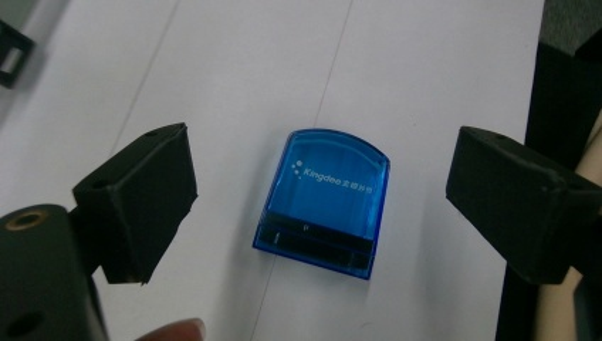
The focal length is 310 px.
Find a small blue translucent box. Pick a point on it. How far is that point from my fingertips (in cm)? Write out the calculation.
Where the fingertips would meet: at (314, 157), depth ≈ 10.8 cm
Small blue translucent box: at (323, 201), depth ≈ 13.1 cm
Ahead = object depth - fingertip depth = 13.1 - 10.8 = 2.3 cm
Right of the fingertips ≈ 0.5 cm
Down from the fingertips ≈ 1.8 cm
Straight-line distance = √(ahead² + right² + down²) = √(2.3² + 0.5² + 1.8²) = 3.0 cm
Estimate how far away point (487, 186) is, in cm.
8.2
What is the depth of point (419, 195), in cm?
15.6
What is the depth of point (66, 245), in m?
0.057
